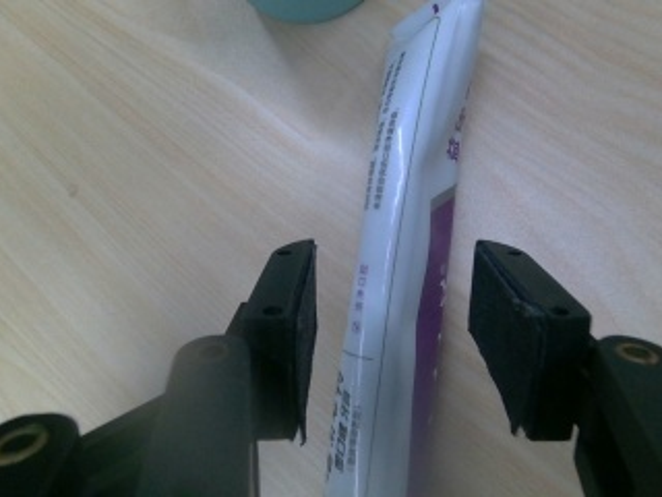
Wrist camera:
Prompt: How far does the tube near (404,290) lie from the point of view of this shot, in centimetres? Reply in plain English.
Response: The distance from the camera to the tube near (404,290) is 12.9 cm.

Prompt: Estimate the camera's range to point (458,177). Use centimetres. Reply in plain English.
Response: The range from the camera to point (458,177) is 15.7 cm.

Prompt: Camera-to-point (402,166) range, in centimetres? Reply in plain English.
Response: The image puts point (402,166) at a depth of 12.9 cm.

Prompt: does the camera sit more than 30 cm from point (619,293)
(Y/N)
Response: N

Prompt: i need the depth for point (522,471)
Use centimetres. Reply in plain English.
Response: In camera coordinates, point (522,471) has a depth of 14.1 cm.

